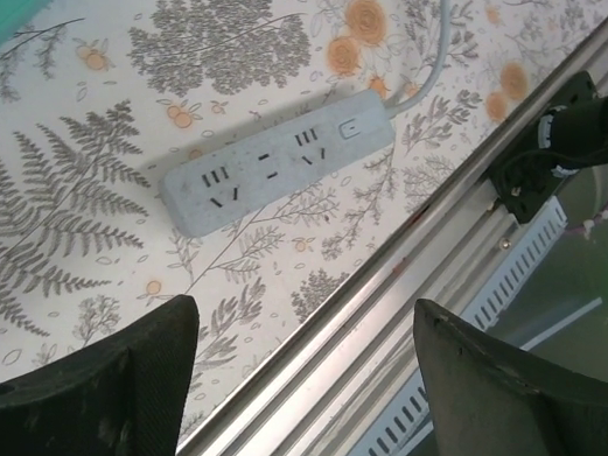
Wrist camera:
Is the spot at pixel x=547, y=46 more than 10 inches from where the picture was taken? True or false?
true

Does the spot at pixel x=515, y=121 or the grey strip at x=277, y=162 sit farther from the camera? Answer in a sentence.
The farther one is the spot at pixel x=515, y=121.

Does the camera see the spot at pixel x=272, y=245 at a greater distance than the spot at pixel x=83, y=430? True or false?
true

Give me the range from the camera to the spot at pixel x=430, y=7. (Unit: inches) Tell me briefly.
Approximately 16.2 inches.

